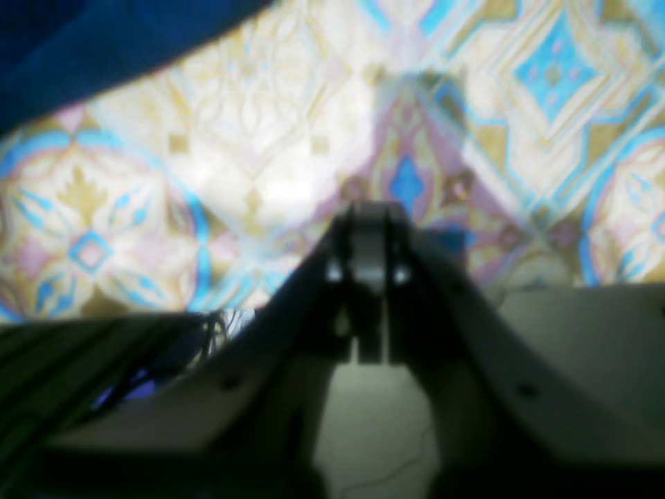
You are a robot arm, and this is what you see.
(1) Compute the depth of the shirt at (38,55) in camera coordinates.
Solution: Approximately 145 mm.
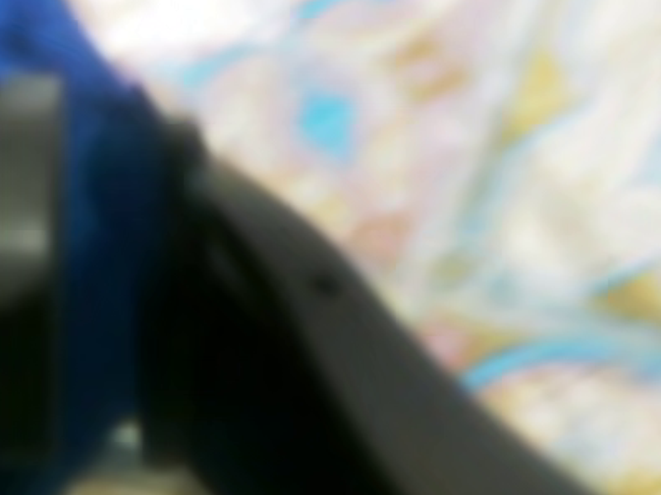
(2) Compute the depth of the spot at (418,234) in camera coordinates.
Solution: Approximately 191 mm.
